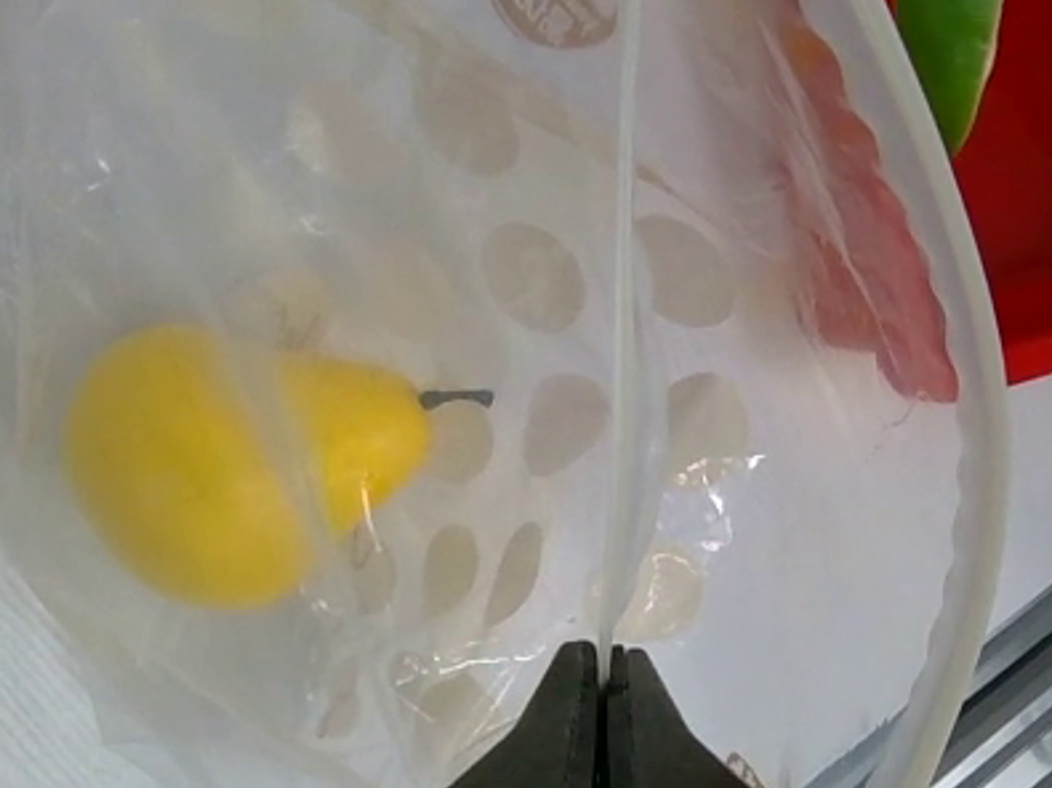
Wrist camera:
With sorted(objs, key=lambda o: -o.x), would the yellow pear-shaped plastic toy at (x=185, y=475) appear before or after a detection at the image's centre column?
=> After
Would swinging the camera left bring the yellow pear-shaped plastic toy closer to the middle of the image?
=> Yes
